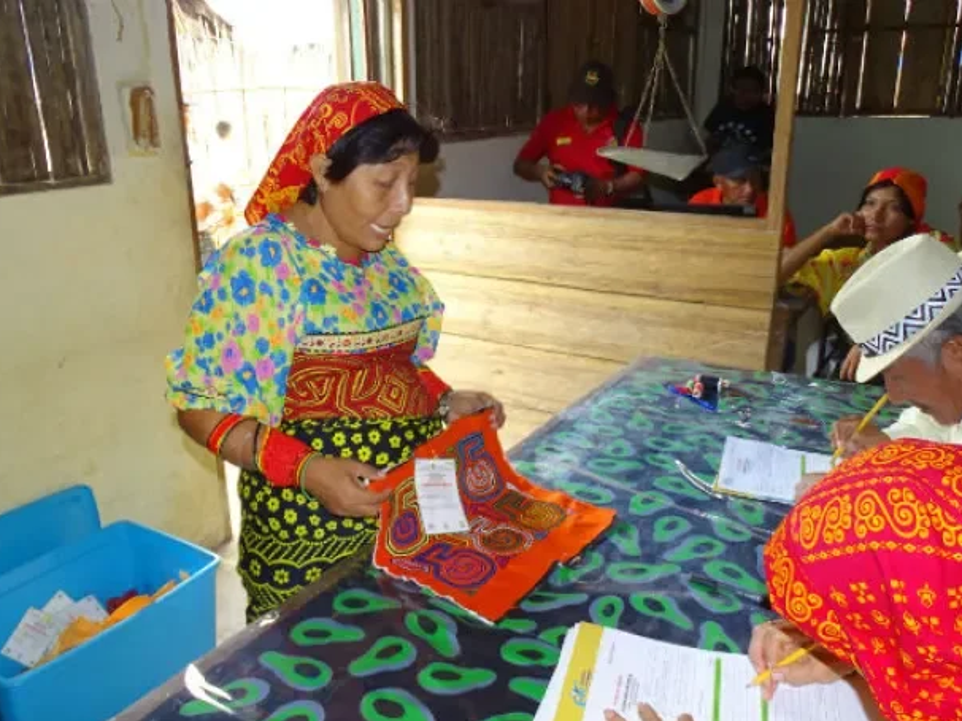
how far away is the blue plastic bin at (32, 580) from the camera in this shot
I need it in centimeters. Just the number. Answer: 211.1
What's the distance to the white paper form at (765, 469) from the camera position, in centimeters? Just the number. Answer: 167.2
